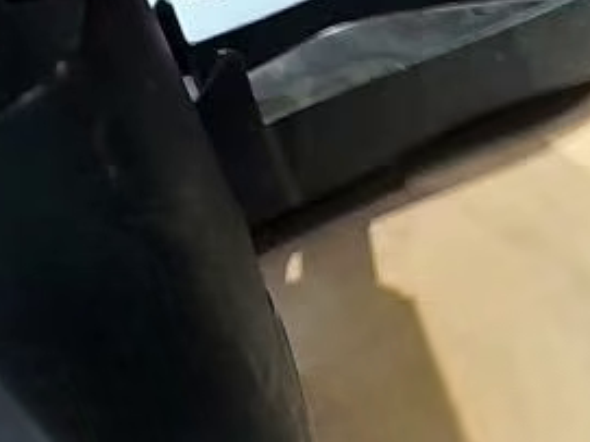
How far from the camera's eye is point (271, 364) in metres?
0.083

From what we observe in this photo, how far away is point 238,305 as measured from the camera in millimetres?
75

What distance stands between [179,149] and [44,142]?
0.015m

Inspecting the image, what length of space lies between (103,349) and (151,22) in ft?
0.105

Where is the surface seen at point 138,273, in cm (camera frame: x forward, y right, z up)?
(6.2, -1.5, -0.5)

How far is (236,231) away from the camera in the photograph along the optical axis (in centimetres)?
7.5

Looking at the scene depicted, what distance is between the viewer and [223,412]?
2.96 inches

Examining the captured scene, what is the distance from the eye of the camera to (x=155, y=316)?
6.5 cm

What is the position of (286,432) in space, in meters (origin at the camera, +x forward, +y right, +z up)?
(0.086, -0.001, -0.026)

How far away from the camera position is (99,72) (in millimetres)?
52

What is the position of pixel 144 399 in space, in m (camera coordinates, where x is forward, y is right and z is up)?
(0.069, -0.016, -0.018)

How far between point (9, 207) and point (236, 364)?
1.29 inches

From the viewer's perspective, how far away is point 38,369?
2.57 inches

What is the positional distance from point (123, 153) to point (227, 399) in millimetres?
33

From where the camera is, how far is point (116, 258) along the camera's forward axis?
6.0 centimetres

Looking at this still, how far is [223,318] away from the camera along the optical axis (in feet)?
0.237
